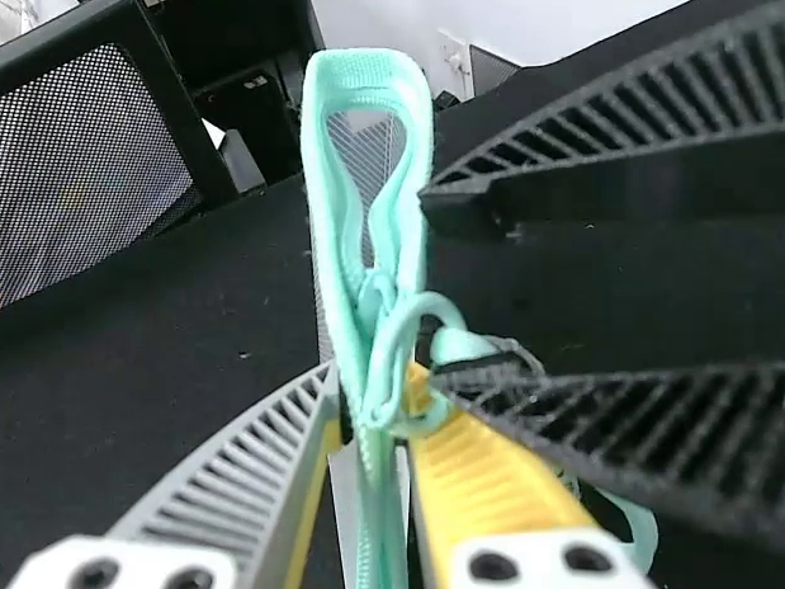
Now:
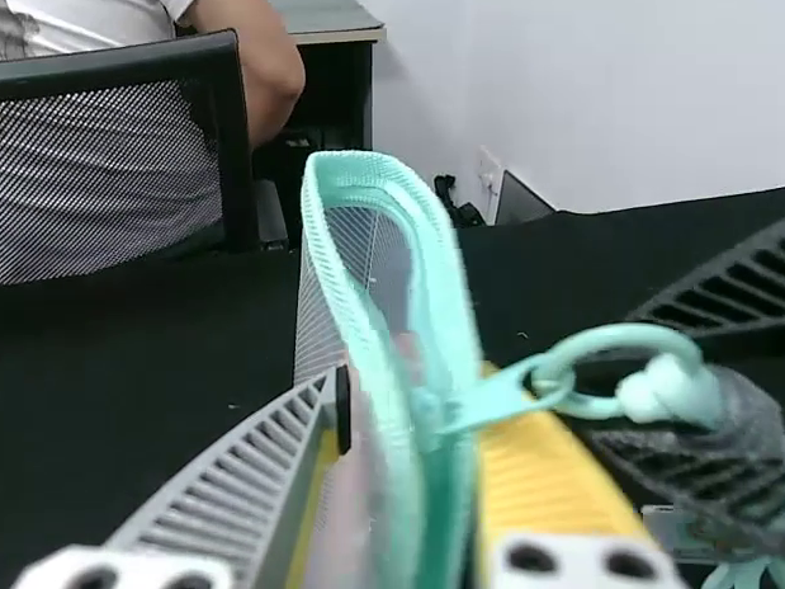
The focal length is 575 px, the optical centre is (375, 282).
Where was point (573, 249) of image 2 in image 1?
[540, 103]
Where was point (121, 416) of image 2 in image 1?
[143, 397]
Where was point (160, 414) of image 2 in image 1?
[178, 384]
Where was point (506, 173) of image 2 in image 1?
[472, 47]
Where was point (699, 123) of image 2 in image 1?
out of view
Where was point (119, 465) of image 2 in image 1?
[154, 440]
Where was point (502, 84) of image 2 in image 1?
out of view
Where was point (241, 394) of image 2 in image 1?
[248, 344]
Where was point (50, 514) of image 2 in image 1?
[104, 502]
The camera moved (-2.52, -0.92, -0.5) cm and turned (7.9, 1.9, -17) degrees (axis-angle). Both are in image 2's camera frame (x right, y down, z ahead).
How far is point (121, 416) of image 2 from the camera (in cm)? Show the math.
Match in image 1: (143, 397)
Lens distortion: small
Corrected for the turn = (143, 397) rotated by (-7.9, -1.9, 17) degrees = (77, 403)
Disparity in x = 77 - 121 = -44 px
Pixels from centre = 77 - 375 = -298 px
Depth = (focal length * move right - pixels from centre * move ahead) / disparity = (575 * (-2.52) - (-298) * (-0.5)) / (-44) = (-1449 - 149) / (-44) = -1598 / (-44) = 36.3 cm
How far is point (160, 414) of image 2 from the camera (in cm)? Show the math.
Match in image 1: (178, 384)
Lens distortion: small
Corrected for the turn = (178, 384) rotated by (-7.9, -1.9, 17) degrees = (117, 400)
Disparity in x = 117 - 160 = -43 px
Pixels from centre = 117 - 375 = -258 px
Depth = (focal length * move right - pixels from centre * move ahead) / disparity = (575 * (-2.52) - (-258) * (-0.5)) / (-43) = (-1449 - 129) / (-43) = -1578 / (-43) = 36.7 cm
